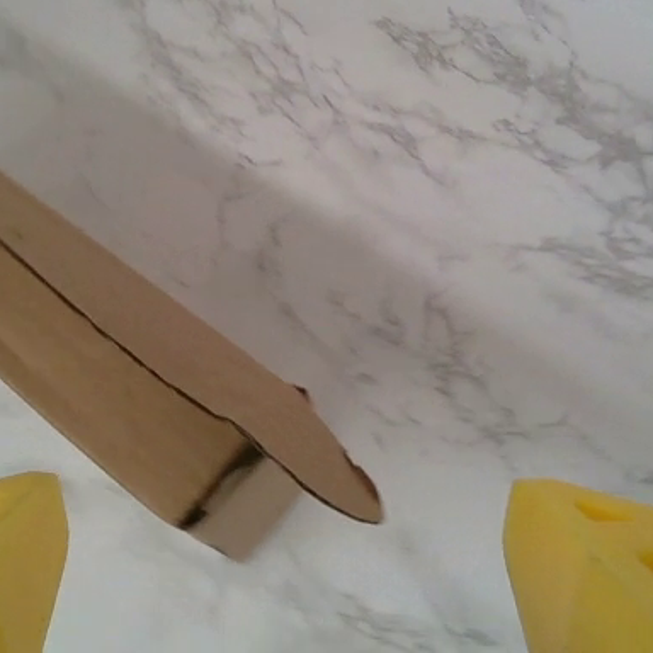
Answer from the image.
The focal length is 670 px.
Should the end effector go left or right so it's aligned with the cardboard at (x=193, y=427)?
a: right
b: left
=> b
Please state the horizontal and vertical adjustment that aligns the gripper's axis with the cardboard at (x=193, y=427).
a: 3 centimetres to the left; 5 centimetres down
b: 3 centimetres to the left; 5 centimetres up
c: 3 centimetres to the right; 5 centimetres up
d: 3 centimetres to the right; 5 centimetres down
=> a
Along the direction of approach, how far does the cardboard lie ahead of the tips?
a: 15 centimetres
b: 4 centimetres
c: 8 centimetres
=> c
